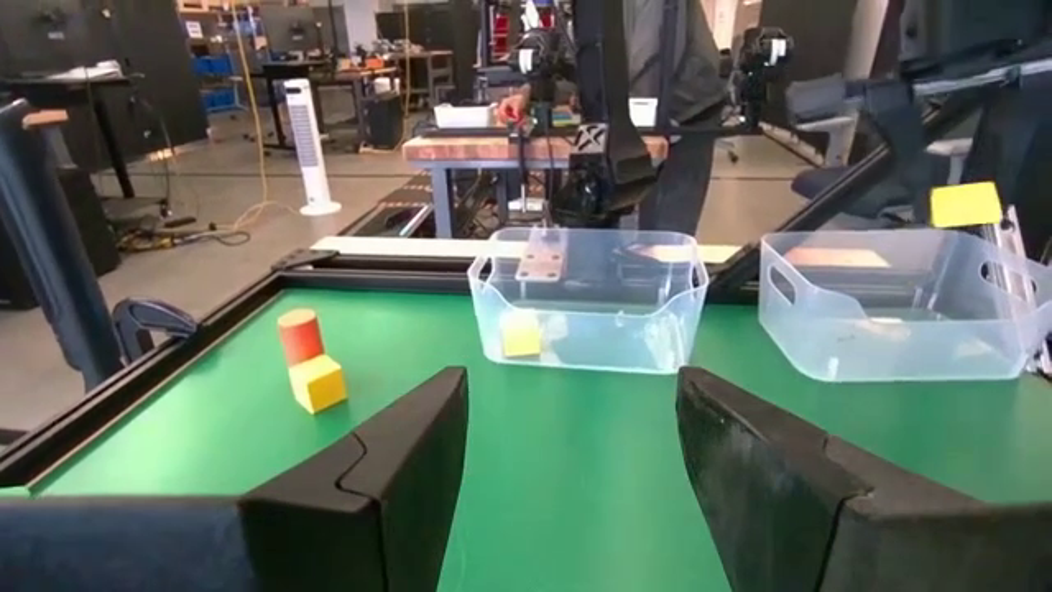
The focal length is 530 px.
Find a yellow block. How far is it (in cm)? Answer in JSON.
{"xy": [316, 375], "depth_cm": 40.0}
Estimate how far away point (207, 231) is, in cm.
337.3
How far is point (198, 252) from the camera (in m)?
3.197
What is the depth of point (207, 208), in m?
3.765
